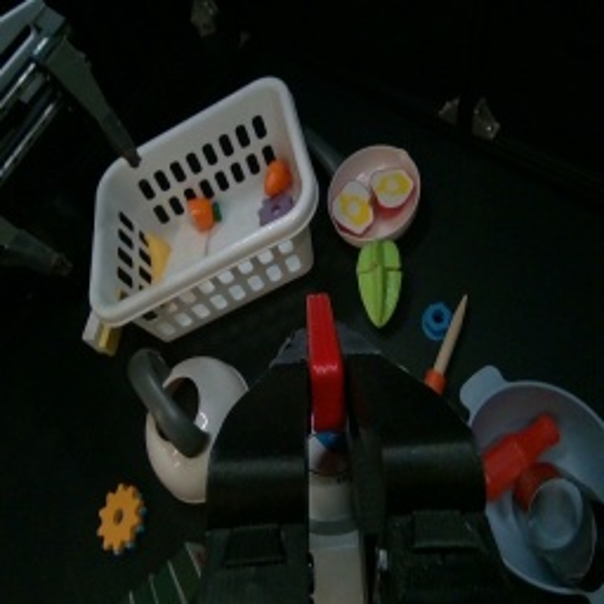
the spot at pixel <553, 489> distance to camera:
278 mm
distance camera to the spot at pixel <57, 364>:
545 mm
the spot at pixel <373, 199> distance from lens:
471 mm
